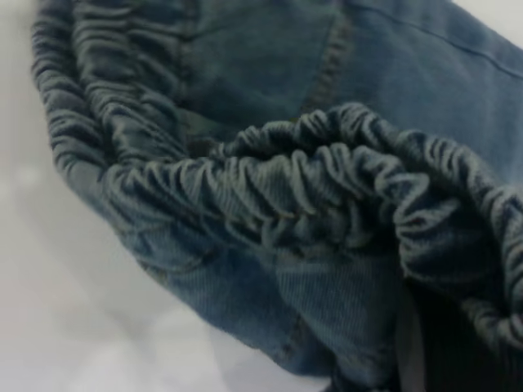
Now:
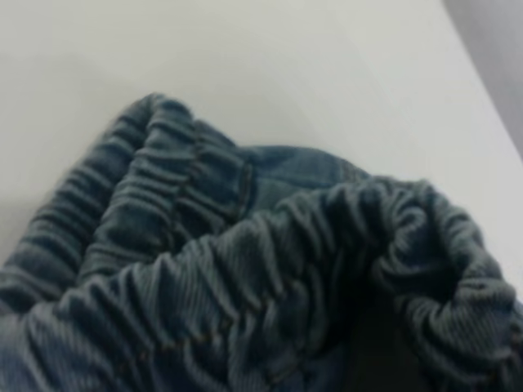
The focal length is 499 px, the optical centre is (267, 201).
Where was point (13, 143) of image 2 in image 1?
out of view
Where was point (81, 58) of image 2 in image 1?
out of view
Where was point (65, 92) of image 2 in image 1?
out of view
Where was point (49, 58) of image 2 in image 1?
out of view
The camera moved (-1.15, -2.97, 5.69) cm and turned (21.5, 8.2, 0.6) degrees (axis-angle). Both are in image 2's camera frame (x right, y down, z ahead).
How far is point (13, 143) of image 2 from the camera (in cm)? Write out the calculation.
Match in image 1: out of view, so can't triangulate
Depth by eye ≈ 12.4 cm
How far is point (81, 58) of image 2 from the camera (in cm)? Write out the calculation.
Match in image 1: out of view, so can't triangulate
Depth by eye ≈ 14.0 cm
